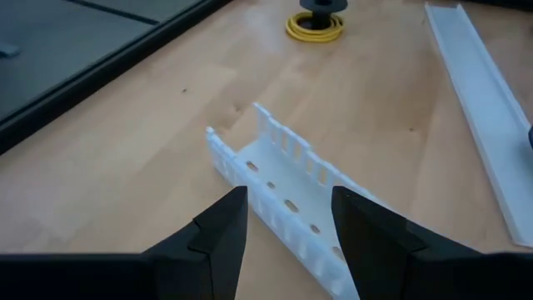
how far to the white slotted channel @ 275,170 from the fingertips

~126 mm

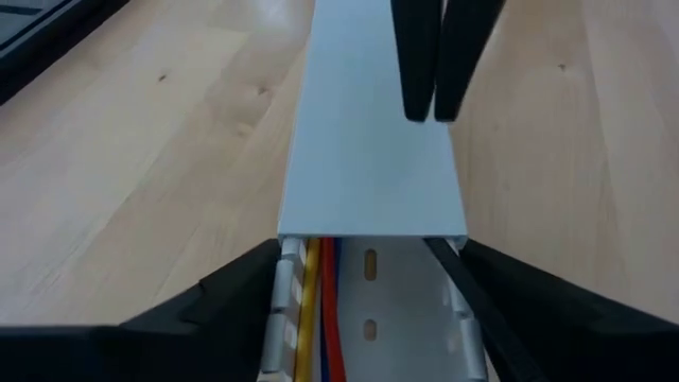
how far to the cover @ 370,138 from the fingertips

~36 mm

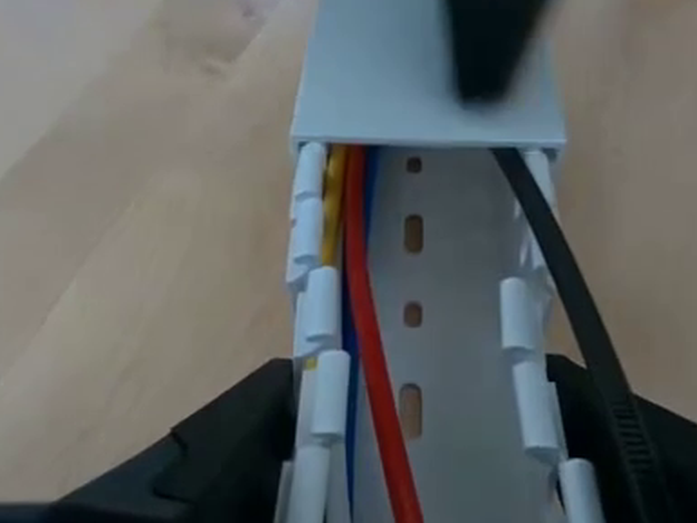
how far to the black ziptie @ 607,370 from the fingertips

~35 mm

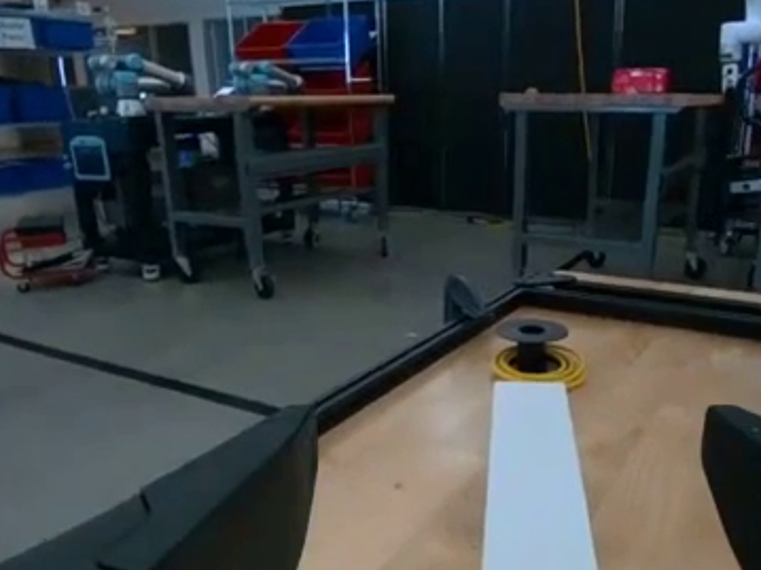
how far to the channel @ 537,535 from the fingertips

~191 mm

